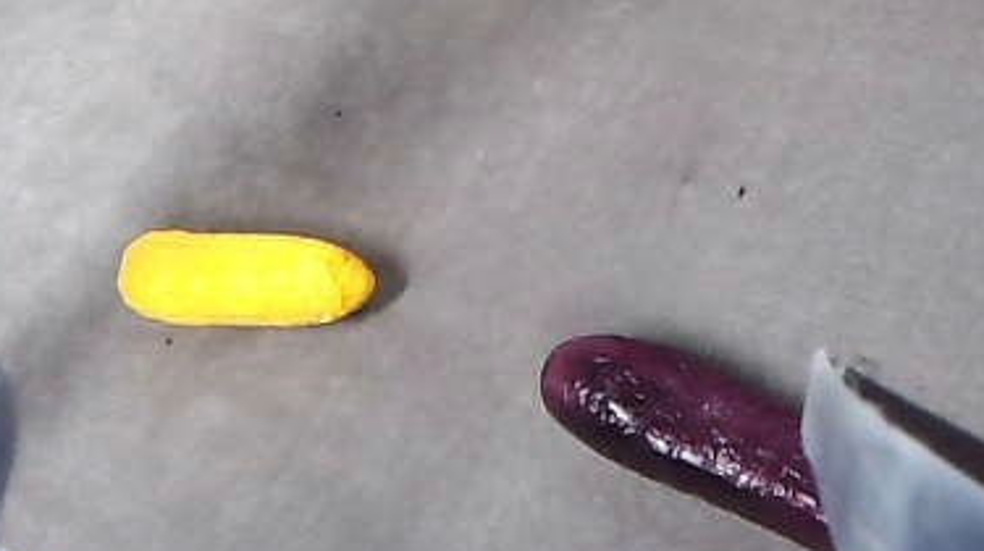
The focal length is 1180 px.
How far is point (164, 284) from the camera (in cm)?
53.4
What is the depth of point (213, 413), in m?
0.54
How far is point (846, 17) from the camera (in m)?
0.49
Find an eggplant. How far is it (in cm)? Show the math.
Pixel: (691, 436)
Opposite edges: (675, 487), (728, 367)
Size in pixels = √((728 - 675)² + (487 - 367)²) = 131 px
Physical size ≈ 4.5 cm
Depth = focal length · physical size / size in pixels = 1180 · 4.5 / 131 = 40.5 cm
